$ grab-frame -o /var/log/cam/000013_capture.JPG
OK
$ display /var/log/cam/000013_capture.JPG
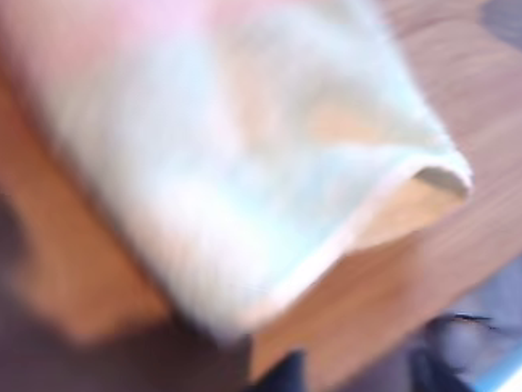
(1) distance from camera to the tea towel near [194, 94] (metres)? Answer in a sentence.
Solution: Along the camera's viewing axis, the tea towel near [194, 94] is 0.208 m out.
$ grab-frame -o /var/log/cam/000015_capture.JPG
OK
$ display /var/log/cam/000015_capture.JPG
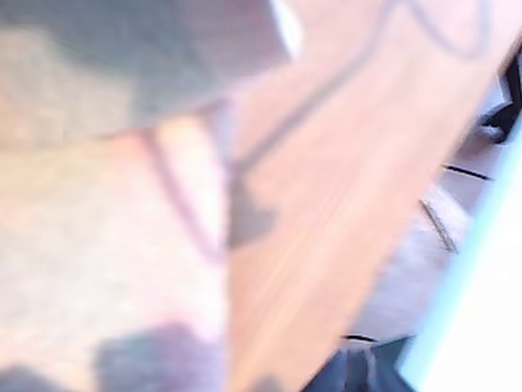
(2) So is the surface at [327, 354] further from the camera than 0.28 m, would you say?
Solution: no
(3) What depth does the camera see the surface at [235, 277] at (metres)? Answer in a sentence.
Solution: The image puts the surface at [235, 277] at a depth of 0.191 m.
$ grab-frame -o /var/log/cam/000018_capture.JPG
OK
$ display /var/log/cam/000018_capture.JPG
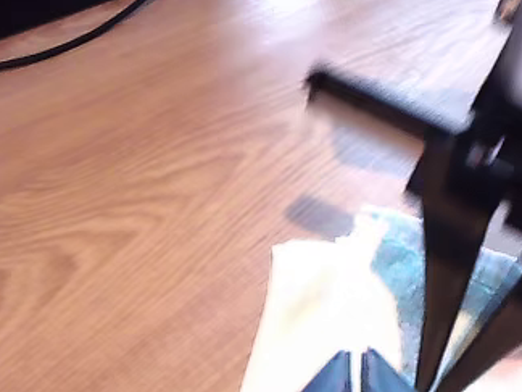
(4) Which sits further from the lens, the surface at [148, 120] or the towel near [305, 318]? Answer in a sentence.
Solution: Comparing the surface at [148, 120] and the towel near [305, 318], the more distant object is the surface at [148, 120].
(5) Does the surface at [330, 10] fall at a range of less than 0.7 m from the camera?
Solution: yes
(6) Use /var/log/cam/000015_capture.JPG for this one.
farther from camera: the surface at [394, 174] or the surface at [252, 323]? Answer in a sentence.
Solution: In terms of distance to the camera, between the surface at [394, 174] and the surface at [252, 323] the larger belongs to the surface at [394, 174].
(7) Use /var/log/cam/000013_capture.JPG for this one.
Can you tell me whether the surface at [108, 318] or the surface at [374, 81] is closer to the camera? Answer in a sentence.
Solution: Checking the surface at [108, 318] against the surface at [374, 81], the one with less depth is the surface at [108, 318].
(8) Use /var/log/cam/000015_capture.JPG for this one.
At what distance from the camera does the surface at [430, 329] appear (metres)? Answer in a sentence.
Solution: The estimated depth of the surface at [430, 329] from the camera is 0.216 m.
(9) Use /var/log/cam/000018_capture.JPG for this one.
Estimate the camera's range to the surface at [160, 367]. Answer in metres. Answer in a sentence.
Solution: The estimated depth of the surface at [160, 367] from the camera is 0.316 m.
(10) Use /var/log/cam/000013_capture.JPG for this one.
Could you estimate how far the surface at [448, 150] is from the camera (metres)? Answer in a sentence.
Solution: Seen from the camera, the surface at [448, 150] lies at a depth of 0.237 m.
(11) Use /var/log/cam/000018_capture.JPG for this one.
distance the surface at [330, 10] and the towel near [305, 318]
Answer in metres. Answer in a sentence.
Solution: The straight-line distance between the surface at [330, 10] and the towel near [305, 318] is 0.248 m.
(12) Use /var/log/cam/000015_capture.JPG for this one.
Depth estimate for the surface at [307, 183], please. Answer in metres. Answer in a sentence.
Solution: The camera is separated from the surface at [307, 183] by 0.210 m.
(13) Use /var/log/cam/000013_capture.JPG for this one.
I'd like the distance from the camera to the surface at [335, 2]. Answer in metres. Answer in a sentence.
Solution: The estimated depth of the surface at [335, 2] from the camera is 0.243 m.
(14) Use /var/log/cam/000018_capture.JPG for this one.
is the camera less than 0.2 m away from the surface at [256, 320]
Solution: no
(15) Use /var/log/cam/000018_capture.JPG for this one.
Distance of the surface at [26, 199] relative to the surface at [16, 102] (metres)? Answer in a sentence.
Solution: From the surface at [16, 102] to the surface at [26, 199] it is 0.075 m.
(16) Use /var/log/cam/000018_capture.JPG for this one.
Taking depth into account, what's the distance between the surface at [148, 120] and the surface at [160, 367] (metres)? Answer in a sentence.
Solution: The direct distance between the surface at [148, 120] and the surface at [160, 367] works out to 0.154 m.
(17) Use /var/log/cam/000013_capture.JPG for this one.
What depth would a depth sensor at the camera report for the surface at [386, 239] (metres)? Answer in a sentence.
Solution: The surface at [386, 239] lies at roughly 0.219 m from the camera.
